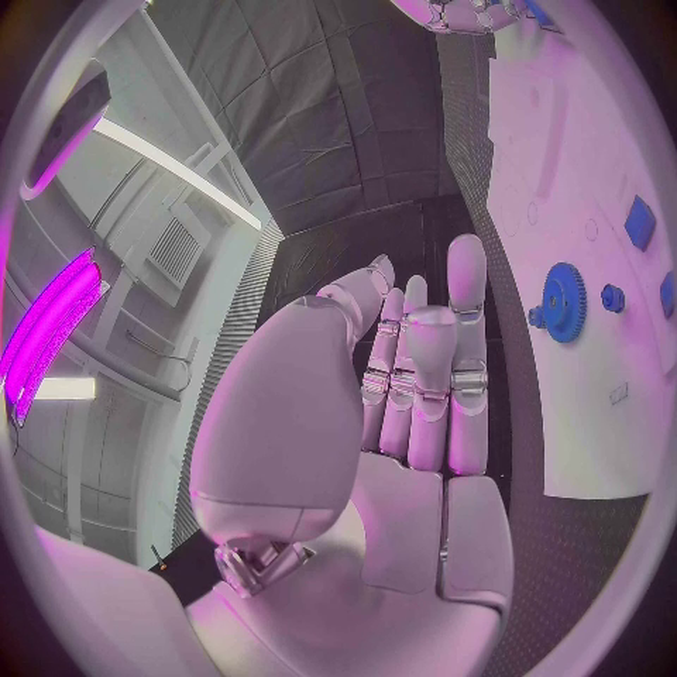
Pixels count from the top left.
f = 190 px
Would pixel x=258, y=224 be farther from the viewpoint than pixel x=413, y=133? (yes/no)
Yes

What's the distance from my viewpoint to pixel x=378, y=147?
32.8 inches

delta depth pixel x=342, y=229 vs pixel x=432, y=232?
11.3 inches

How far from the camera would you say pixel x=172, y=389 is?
46.6 inches

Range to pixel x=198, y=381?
45.8 inches

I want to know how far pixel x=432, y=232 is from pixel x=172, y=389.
79.8 inches

